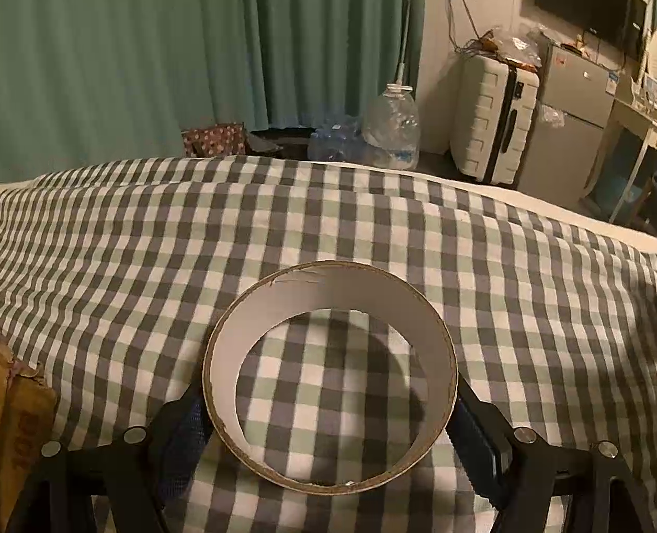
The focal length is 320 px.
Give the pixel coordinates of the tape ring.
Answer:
(259,314)

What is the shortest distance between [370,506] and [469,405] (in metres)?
0.053

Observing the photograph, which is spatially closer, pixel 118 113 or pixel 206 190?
pixel 206 190

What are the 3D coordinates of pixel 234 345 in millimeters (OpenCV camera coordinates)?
(-36, 30, 117)

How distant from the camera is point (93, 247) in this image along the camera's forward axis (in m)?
0.172

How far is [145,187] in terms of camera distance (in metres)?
0.187

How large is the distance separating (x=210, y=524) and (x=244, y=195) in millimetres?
168

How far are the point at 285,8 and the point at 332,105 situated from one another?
649 mm

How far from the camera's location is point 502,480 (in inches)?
2.23

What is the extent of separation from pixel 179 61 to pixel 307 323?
4.335ft

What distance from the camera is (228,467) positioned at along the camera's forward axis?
0.329ft

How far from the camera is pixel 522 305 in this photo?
5.66 inches

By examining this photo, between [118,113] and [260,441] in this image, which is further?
[118,113]

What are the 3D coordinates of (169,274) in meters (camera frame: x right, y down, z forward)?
(-0.086, 0.004, 0.159)

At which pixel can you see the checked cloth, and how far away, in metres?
(525, 293), 0.148 metres

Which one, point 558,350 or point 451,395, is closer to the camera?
point 451,395

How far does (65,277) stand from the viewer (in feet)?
0.522

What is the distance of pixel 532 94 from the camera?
3.285 ft

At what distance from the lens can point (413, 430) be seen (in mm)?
109
